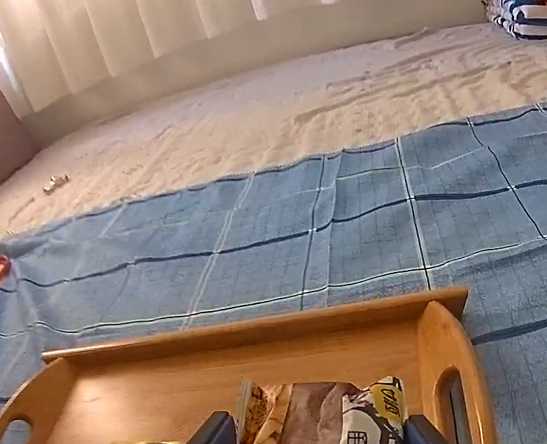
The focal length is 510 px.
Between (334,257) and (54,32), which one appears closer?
(334,257)

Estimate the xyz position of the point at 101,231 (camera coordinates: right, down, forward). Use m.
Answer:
(-0.249, 0.009, 0.728)

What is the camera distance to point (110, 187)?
939mm

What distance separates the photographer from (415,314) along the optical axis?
357mm

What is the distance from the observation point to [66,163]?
1.291 m

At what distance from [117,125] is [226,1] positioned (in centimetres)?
47.5

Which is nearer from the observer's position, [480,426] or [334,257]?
[480,426]

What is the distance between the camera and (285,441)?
128 millimetres

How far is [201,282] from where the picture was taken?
51.6 centimetres

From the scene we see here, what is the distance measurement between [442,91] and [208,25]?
85.4 centimetres

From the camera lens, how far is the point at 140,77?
5.135 feet

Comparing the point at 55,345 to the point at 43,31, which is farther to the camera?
the point at 43,31

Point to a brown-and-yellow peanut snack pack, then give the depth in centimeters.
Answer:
(322,440), 12.5 centimeters

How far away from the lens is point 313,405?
0.442ft

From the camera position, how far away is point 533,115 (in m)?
0.629

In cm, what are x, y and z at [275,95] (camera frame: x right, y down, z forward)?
(0.1, -28.4, 115.1)

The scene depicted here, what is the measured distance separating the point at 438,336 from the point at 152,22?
4.671ft

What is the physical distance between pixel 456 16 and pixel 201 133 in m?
0.826
